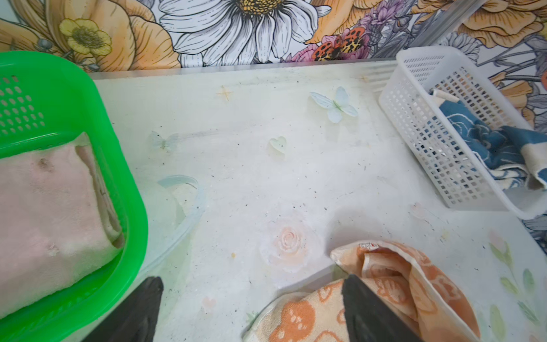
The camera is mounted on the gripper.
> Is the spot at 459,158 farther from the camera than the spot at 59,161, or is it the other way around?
The spot at 459,158.
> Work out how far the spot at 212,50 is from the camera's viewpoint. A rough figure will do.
416 mm.
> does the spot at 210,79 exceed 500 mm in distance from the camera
No.
